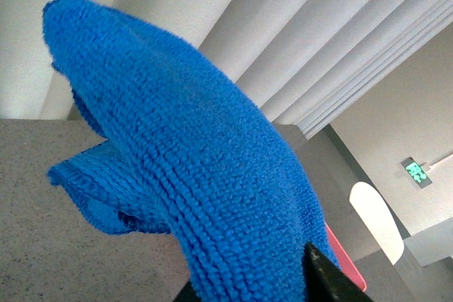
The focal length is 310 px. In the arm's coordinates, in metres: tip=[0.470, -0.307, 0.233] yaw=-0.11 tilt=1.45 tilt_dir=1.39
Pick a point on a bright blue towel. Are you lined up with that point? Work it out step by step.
Bright blue towel: pixel (192, 164)
Where the gripper would land, going straight down: (259, 253)
Gap right in the image ≈ -0.036 m
Gap up in the image ≈ 0.001 m
Image right, in the arm's axes = (cos(yaw), sin(yaw)) = (cos(-0.11), sin(-0.11)) = (0.994, -0.110)
Image up, in the arm's axes = (-sin(yaw), cos(yaw)) = (0.110, 0.994)
Move = gap right × image right + gap up × image up = -0.036 × (0.994, -0.110) + 0.001 × (0.110, 0.994) = (-0.036, 0.005) m
Goal = tip + move = (0.470, -0.307) + (-0.036, 0.005) = (0.434, -0.302) m
Length of the move = √((-0.036)² + 0.005²) = 0.036 m
Lined up (within 0.02 m)? 0.036 ≥ 0.02, so no
